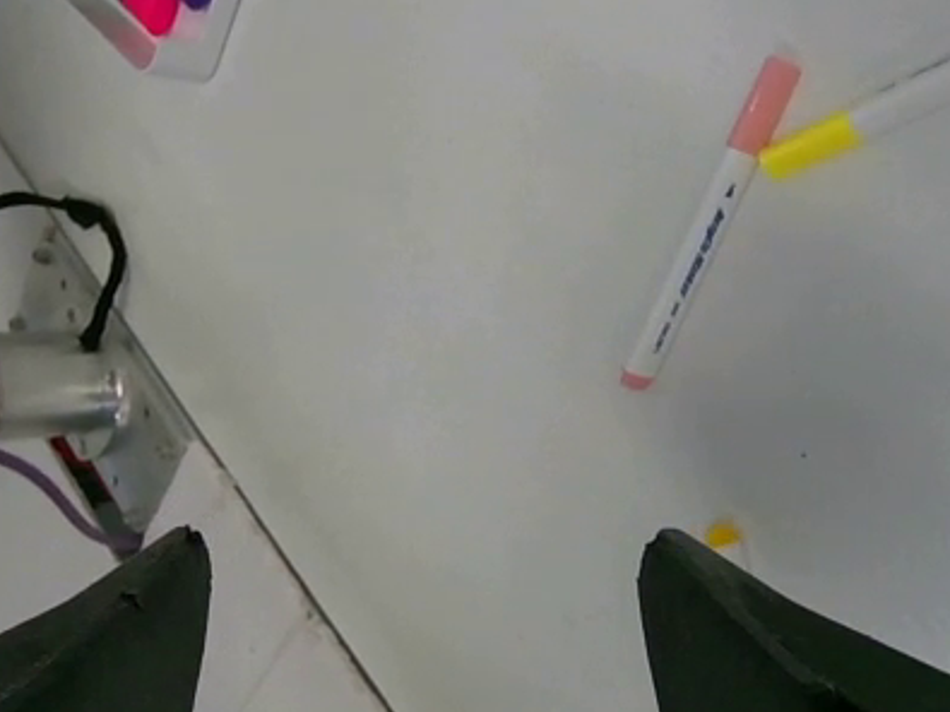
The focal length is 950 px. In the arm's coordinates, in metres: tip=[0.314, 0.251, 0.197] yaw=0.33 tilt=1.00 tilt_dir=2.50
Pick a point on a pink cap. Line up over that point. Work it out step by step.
Pink cap: pixel (766, 109)
Spot straight below the gripper: (856, 435)
Error right in the image ≈ -0.030 m
Error up in the image ≈ 0.107 m
Image right, in the arm's axes = (cos(yaw), sin(yaw)) = (cos(0.33), sin(0.33)) = (0.946, 0.324)
Image up, in the arm's axes = (-sin(yaw), cos(yaw)) = (-0.324, 0.946)
Move = error right × image right + error up × image up = -0.030 × (0.946, 0.324) + 0.107 × (-0.324, 0.946) = (-0.063, 0.092) m
Goal = tip + move = (0.314, 0.251) + (-0.063, 0.092) = (0.251, 0.343) m
Length of the move = √((-0.063)² + 0.092²) = 0.112 m
Lined up already (within 0.02 m)? 0.112 ≥ 0.02, so no
